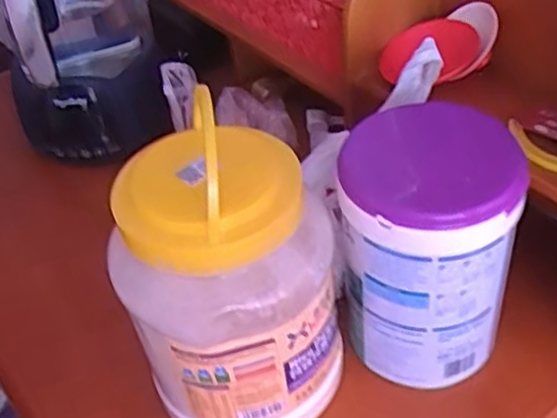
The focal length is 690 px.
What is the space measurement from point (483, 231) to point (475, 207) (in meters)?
0.018

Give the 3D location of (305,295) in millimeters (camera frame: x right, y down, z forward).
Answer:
(19, 56, 444)

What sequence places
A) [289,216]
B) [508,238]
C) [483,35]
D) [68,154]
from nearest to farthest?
[289,216] < [508,238] < [483,35] < [68,154]

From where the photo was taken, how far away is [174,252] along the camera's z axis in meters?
0.416

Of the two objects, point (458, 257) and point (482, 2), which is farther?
point (482, 2)

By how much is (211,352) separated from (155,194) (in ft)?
0.350

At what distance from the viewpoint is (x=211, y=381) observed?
1.531ft

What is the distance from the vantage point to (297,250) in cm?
45.3

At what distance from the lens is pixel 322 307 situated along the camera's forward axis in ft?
1.558

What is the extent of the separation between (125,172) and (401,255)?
18.8cm

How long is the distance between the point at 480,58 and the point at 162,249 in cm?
34.5

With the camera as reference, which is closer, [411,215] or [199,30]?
[411,215]

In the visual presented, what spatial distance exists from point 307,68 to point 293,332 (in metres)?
0.377

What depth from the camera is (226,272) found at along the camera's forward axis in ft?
1.407

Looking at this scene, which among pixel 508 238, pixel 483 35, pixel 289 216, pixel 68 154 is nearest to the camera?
pixel 289 216

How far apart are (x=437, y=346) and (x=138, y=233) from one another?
9.38 inches

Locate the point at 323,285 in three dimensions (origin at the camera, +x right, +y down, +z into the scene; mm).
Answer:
(31, 51, 459)

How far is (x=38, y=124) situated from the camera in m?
0.944

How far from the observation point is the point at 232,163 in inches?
18.37

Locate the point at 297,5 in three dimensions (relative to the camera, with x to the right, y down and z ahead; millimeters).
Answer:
(22, -210, 720)

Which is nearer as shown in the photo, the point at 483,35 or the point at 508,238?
the point at 508,238

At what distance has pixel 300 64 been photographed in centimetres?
75.1

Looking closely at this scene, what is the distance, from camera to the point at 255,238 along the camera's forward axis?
16.13 inches
